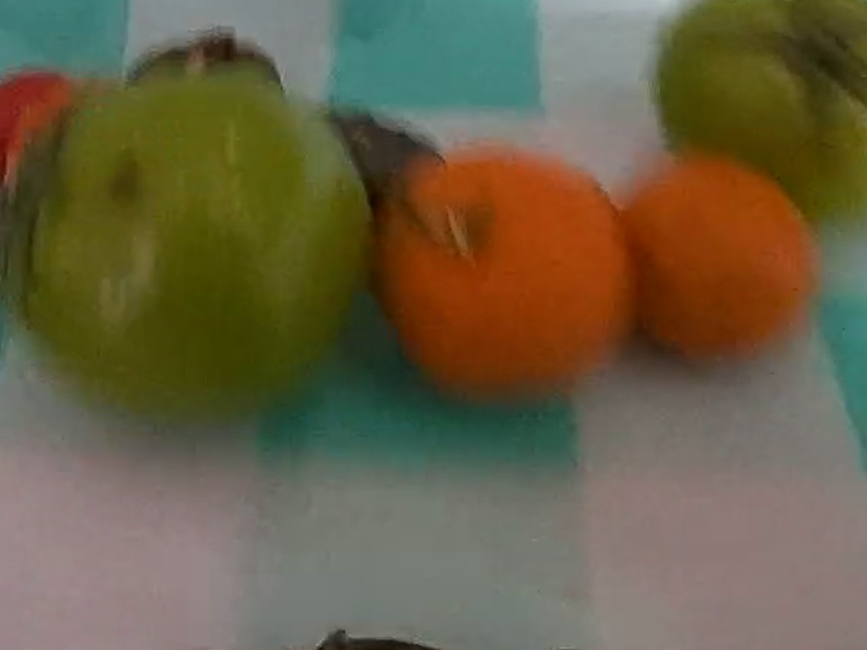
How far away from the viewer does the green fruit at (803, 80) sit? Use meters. 0.155 m
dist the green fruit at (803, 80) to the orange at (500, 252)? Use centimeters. 7.9 cm
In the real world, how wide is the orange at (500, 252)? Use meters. 0.042 m
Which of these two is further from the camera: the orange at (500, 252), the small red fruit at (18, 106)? The small red fruit
